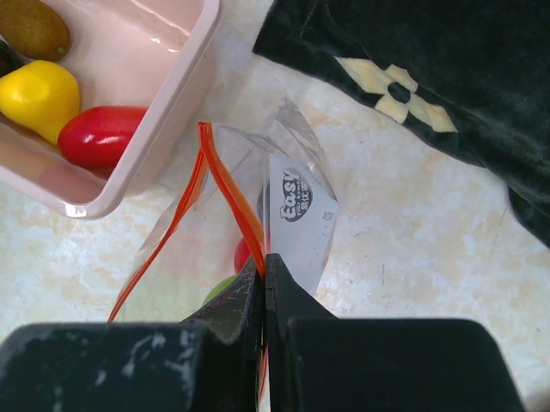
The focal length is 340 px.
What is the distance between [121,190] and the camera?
25.2cm

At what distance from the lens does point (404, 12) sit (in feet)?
0.95

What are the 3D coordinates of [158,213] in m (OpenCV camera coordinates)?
(-0.137, 0.005, 0.396)

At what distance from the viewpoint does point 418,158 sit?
398 mm

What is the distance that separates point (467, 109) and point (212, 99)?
26.9cm

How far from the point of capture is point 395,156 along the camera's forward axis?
39.8 cm

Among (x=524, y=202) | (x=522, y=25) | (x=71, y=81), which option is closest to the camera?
(x=522, y=25)

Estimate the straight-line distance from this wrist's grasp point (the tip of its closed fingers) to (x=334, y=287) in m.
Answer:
0.27

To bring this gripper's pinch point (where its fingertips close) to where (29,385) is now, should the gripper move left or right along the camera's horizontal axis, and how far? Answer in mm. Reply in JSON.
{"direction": "left", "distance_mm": 18}

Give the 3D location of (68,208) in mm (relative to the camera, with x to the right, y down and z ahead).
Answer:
(-154, -1, 249)

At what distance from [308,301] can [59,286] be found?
41.1 centimetres

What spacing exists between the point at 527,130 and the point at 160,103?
0.30 metres

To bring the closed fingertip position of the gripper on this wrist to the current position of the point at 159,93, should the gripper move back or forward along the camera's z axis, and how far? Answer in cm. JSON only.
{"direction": "forward", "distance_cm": 10.0}

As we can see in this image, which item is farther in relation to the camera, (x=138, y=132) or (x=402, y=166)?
(x=402, y=166)

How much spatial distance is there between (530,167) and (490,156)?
0.04m

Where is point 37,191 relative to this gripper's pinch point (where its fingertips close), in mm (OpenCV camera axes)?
(-174, -33, 101)

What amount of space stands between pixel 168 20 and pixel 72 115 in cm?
14.1

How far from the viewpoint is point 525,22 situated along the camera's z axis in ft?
0.77

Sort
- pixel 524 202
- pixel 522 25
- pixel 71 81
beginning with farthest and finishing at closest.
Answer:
1. pixel 524 202
2. pixel 71 81
3. pixel 522 25

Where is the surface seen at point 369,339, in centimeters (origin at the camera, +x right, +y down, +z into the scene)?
(0.9, 1.3, 3.3)

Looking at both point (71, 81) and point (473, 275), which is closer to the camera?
point (71, 81)

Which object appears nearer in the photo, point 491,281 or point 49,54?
point 49,54

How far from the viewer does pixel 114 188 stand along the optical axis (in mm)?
250

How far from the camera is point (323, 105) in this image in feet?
1.30

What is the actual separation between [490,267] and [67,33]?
0.56 metres

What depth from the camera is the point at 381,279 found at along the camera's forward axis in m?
0.40

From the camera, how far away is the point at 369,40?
34.3 cm
